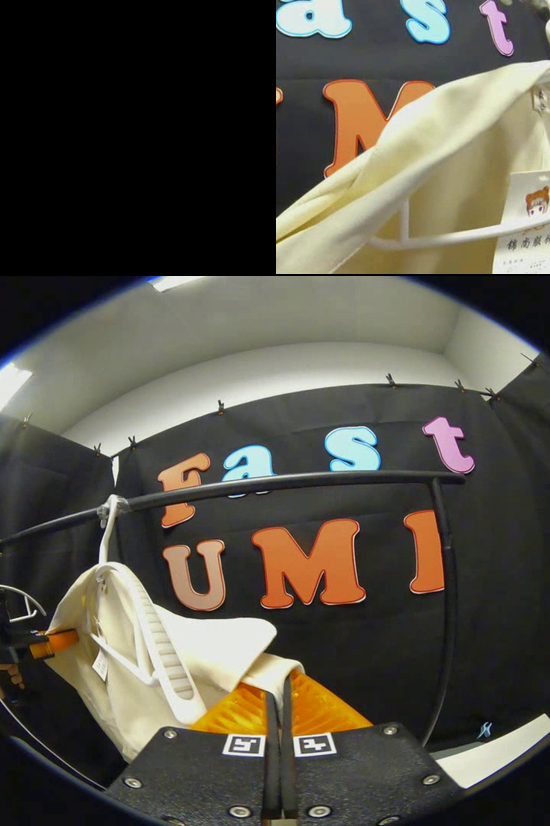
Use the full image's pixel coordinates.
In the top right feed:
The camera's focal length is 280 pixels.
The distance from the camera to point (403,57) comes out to 90 cm.
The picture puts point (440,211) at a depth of 18 cm.
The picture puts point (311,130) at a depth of 75 cm.
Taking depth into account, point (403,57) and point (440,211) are 80 cm apart.
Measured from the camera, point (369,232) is 10 cm away.
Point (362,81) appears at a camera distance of 82 cm.
